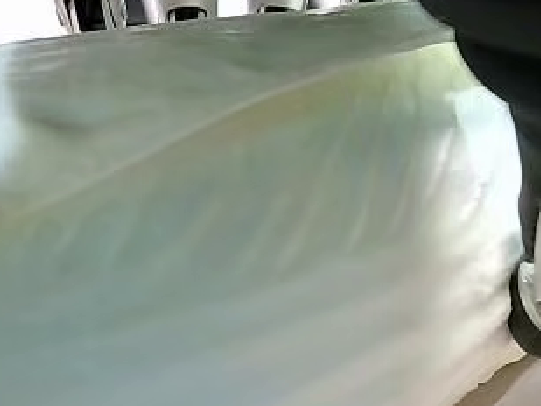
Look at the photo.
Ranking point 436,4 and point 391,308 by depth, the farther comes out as point 391,308.
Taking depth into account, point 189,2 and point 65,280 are 89 mm apart.
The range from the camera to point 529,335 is 128 mm.
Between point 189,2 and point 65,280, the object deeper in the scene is point 189,2.
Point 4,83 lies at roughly 116 mm from the camera.
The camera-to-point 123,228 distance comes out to 106 mm.
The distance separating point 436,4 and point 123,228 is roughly 68 mm.
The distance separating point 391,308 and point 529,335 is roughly 36 mm.
